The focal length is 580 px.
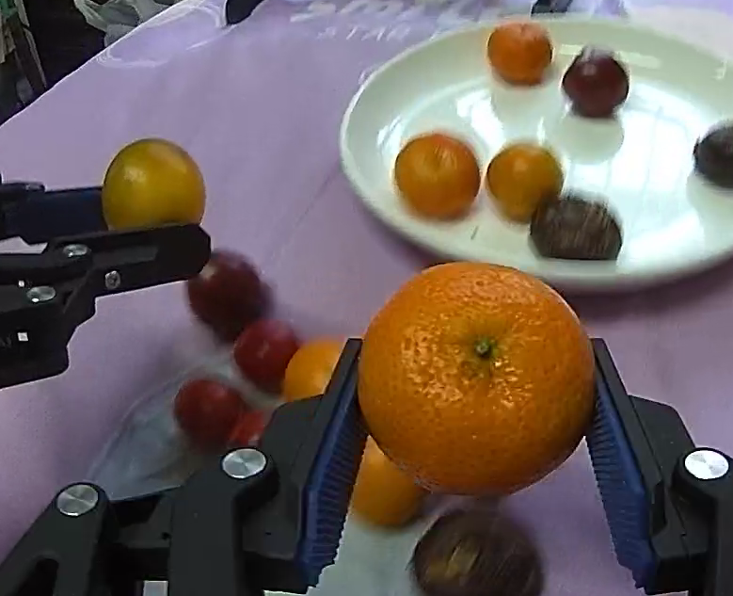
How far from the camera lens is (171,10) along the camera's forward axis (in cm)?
59.9

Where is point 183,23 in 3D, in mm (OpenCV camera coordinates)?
(-215, -292, 572)

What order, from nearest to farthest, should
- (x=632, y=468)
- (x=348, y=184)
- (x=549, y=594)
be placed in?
(x=632, y=468) → (x=549, y=594) → (x=348, y=184)

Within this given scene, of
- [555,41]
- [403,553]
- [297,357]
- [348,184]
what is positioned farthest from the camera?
[555,41]

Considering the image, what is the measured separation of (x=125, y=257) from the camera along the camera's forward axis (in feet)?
0.504

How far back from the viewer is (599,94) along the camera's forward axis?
30.7 cm

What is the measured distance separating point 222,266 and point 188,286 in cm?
2.0

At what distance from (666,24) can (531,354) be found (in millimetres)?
410

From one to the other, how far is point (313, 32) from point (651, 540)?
50.0 centimetres

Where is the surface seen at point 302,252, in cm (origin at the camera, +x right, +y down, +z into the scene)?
(-3.3, -2.3, 30.1)

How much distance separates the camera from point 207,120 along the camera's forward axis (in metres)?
0.414

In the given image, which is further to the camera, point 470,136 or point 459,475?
point 470,136

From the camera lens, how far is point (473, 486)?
0.103 m

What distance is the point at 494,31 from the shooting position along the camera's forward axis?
1.159 feet

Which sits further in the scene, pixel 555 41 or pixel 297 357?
pixel 555 41

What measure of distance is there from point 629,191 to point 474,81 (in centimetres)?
14.5

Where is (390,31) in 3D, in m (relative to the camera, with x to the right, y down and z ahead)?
(0.015, -0.219, 0.446)

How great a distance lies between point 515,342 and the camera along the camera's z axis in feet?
0.338

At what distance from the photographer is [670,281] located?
0.239 meters

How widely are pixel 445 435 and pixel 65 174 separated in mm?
416

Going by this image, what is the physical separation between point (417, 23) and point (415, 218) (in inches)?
10.10

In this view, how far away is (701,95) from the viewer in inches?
12.01

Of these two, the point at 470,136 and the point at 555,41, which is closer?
the point at 470,136
